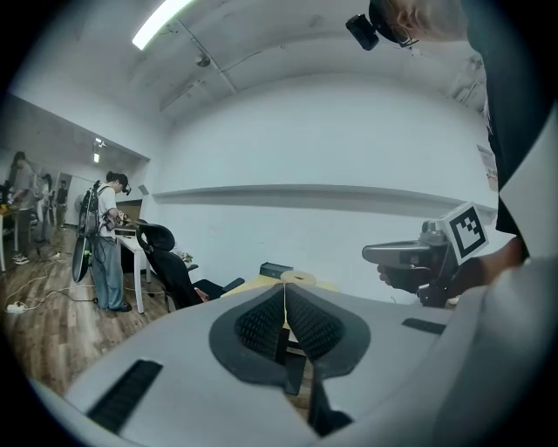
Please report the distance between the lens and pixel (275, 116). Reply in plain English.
Somewhere near 1147 mm.
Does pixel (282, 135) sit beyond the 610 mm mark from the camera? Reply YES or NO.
YES
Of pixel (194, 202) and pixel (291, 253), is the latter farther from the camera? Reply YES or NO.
NO
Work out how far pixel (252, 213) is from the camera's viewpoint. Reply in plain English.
About 1221 mm.
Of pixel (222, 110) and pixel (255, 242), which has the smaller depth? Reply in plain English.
Pixel (255, 242).
